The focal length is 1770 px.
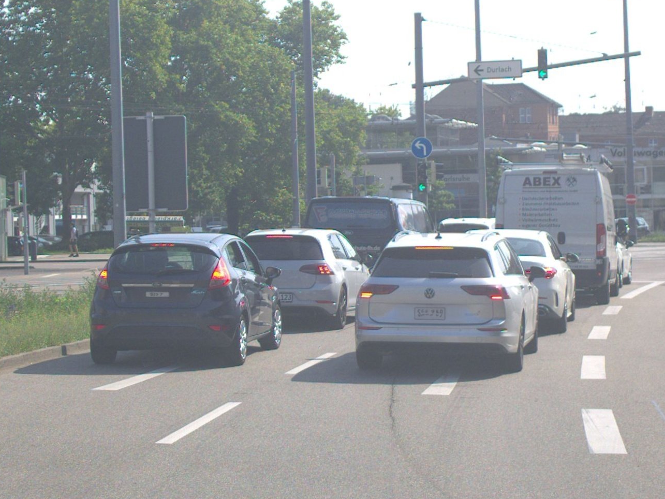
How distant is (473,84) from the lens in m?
49.0

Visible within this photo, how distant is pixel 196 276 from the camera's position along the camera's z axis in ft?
61.7

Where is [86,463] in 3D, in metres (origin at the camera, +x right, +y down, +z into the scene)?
(-1.58, 1.36, 11.34)

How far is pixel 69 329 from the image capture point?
819 inches

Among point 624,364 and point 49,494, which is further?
point 624,364

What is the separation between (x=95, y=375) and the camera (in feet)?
59.1

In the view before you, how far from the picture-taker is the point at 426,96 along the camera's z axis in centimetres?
4917

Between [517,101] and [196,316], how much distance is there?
3137cm

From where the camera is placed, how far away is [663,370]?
18.9m

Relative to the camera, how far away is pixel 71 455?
1161 cm

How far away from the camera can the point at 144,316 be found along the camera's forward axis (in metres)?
18.9

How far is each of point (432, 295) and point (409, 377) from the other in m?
0.84

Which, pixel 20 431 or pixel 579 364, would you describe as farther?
pixel 579 364

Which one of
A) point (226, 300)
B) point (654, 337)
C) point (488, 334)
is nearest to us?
point (488, 334)

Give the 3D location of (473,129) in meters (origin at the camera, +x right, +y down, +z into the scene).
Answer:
(3.89, -3.29, 49.13)

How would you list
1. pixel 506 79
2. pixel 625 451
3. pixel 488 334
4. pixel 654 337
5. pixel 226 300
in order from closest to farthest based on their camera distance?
pixel 625 451 < pixel 488 334 < pixel 226 300 < pixel 654 337 < pixel 506 79

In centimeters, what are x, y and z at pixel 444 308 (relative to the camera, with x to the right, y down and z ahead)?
(111, 58, 1757)

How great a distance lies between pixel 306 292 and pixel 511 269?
706 cm

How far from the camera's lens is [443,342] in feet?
58.0

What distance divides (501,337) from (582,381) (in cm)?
91

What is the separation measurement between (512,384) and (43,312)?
776 cm

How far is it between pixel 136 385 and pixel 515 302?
12.7ft

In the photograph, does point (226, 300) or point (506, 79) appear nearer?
point (226, 300)
